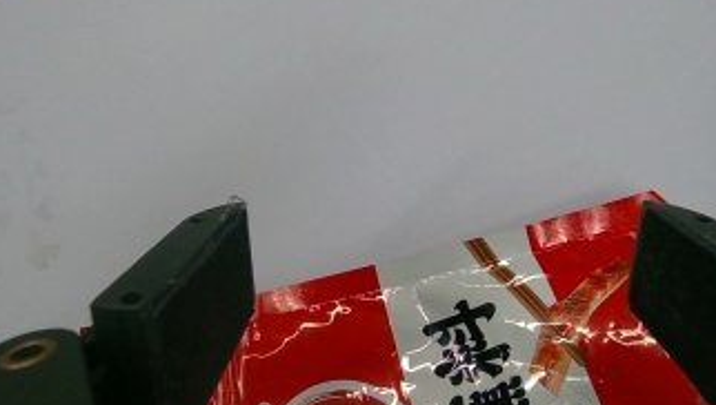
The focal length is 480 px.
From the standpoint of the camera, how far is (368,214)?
0.661ft

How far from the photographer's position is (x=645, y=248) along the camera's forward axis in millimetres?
88

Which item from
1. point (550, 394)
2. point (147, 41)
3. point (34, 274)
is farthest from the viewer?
point (147, 41)

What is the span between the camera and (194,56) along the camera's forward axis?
254 mm

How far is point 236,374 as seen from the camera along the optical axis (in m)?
0.168

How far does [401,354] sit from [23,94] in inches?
9.04

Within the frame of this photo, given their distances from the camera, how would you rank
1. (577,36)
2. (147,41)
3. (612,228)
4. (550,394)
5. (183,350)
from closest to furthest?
1. (183,350)
2. (550,394)
3. (612,228)
4. (577,36)
5. (147,41)

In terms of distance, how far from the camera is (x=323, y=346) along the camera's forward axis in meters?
0.171

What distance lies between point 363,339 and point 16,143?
19.3 centimetres

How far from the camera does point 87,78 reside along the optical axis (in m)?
0.254

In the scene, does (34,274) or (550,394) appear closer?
(550,394)

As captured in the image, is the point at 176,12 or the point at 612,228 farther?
the point at 176,12

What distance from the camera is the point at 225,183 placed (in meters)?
0.216

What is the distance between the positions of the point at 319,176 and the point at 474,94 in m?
0.083

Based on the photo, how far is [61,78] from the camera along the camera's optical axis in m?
0.256

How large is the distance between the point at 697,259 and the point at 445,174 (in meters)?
0.133

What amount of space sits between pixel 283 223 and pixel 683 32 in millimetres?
216

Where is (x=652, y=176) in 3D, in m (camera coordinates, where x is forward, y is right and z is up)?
(0.195, 0.124, 0.011)

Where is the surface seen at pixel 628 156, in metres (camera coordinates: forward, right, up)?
(0.200, 0.116, 0.020)

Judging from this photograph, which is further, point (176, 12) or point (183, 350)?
point (176, 12)

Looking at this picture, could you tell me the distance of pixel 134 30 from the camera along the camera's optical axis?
26.7 centimetres

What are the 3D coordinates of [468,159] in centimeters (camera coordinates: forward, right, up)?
(20.8, 4.8, 1.9)

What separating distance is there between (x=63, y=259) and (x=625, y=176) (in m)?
0.238
